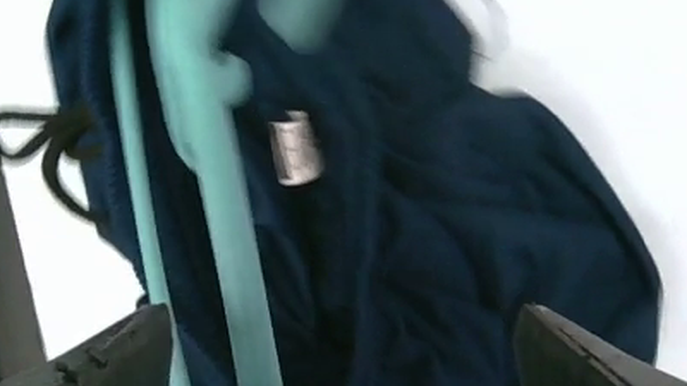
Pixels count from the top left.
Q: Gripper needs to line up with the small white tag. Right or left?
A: left
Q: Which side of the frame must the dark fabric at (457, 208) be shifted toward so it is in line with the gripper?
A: left
